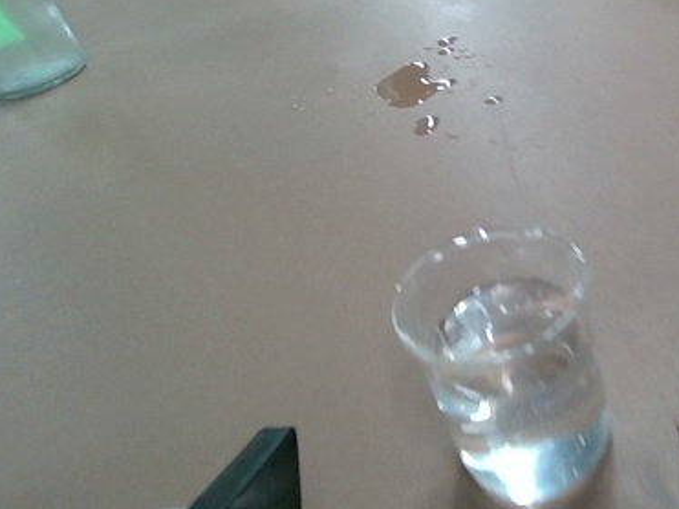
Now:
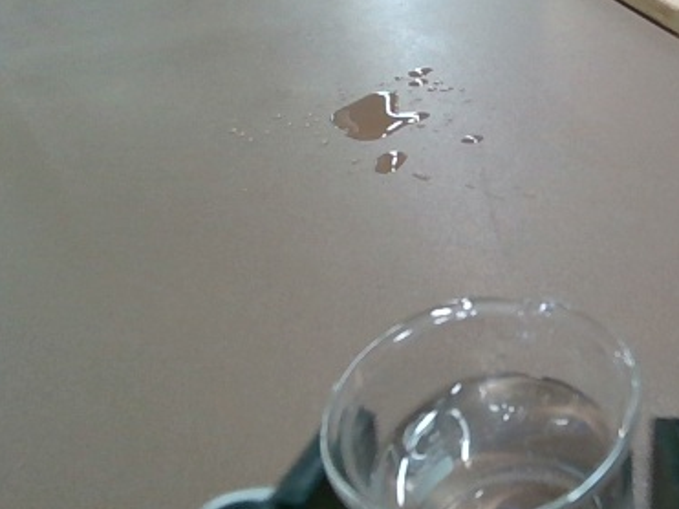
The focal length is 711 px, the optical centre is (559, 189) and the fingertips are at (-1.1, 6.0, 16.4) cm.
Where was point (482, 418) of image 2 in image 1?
[498, 312]
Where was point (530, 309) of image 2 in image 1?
[525, 234]
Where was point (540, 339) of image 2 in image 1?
[531, 254]
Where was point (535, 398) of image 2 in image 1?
[530, 297]
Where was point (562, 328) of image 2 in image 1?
[547, 246]
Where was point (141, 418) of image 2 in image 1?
[255, 343]
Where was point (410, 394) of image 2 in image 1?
[450, 299]
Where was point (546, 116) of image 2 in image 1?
[555, 74]
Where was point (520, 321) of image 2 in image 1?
[518, 242]
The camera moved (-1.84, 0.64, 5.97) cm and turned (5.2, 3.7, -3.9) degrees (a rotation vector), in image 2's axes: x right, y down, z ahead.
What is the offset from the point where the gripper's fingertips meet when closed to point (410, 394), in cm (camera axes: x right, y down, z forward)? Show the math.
Match in image 1: (450, 299)
Lens distortion: small
Without the rotation = (450, 299) rotated by (-5.2, -3.7, 3.9) degrees = (390, 358)
Shift in y = 358 - 394 = -36 px
Pixels from centre = 358 - 189 = 169 px
Depth = (focal length * move down - pixels from centre * move ahead) / shift = (711 * 0.64 - 169 * 5.97) / (-36) = (455.04 - 1008.93) / (-36) = -553.89 / (-36) = 15.4 cm
Right of the camera = (x - centre x) * depth / focal length = (410 - 559) * 15.4 / 711 = -3.2 cm
Down from the camera = (y - centre y) * depth / focal length = (394 - 189) * 15.4 / 711 = 4.4 cm
Offset = (right, down, depth) - fingertips = (-3.2, 4.4, 15.4) - (-1.1, 6.0, 16.4) = (-2.1, -1.6, -1.0) cm
Between the fingers? maybe
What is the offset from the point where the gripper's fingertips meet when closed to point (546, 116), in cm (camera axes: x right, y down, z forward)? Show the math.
Match in image 1: (555, 74)
Lens distortion: small
Without the rotation = (555, 74) rotated by (-5.2, -3.7, 3.9) degrees = (515, 138)
Shift in x = 515 - 546 = -31 px
Pixels from centre = 515 - 559 = -44 px
Depth = (focal length * move right - pixels from centre * move ahead) / shift = (711 * (-1.84) - (-44) * 5.97) / (-31) = (-1308.24 - (-262.68)) / (-31) = -1045.56 / (-31) = 33.7 cm
Right of the camera = (x - centre x) * depth / focal length = (546 - 559) * 33.7 / 711 = -0.6 cm
Down from the camera = (y - centre y) * depth / focal length = (116 - 189) * 33.7 / 711 = -3.5 cm
Offset = (right, down, depth) - fingertips = (-0.6, -3.5, 33.7) - (-1.1, 6.0, 16.4) = (0.5, -9.5, 17.3) cm
Between the fingers? no
